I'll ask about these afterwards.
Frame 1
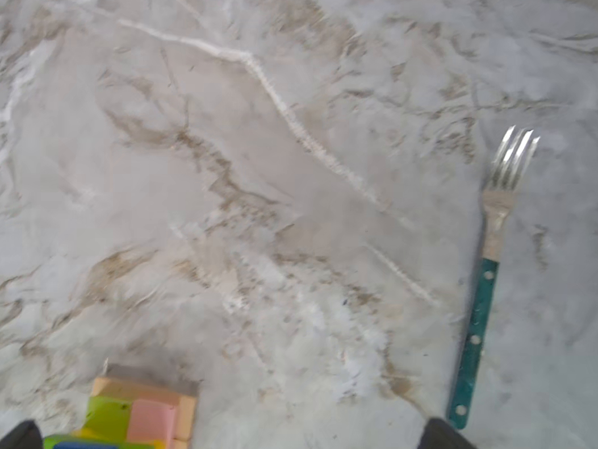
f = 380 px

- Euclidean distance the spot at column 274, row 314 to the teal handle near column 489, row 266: 6 inches.
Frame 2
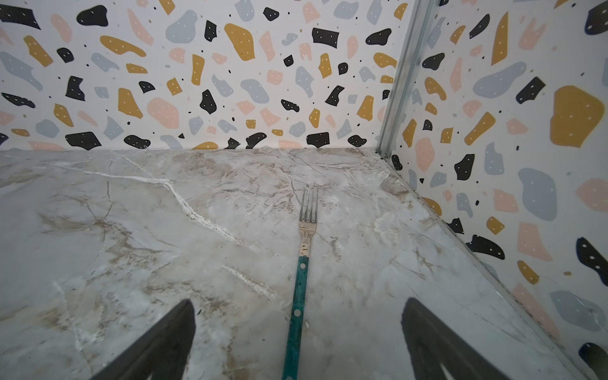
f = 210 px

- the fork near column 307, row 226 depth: 11 inches.
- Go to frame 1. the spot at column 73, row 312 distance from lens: 11 inches.
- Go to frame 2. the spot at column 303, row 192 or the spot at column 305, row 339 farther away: The spot at column 303, row 192.
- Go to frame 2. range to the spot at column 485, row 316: 8 inches.
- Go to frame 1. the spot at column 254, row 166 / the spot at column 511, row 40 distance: 11 inches.
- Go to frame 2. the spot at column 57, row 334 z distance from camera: 7 inches.
